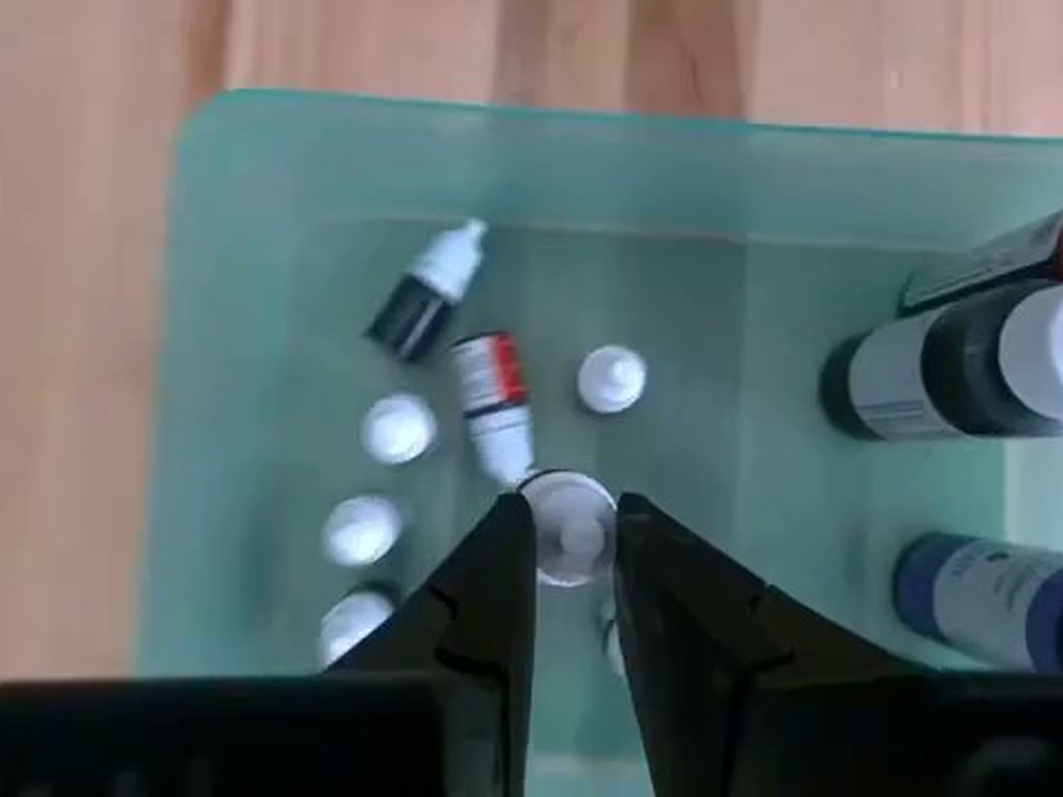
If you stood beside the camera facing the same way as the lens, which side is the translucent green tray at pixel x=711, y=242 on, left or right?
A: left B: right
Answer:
B
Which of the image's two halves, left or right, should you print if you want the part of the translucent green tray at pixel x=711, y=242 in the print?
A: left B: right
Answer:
B
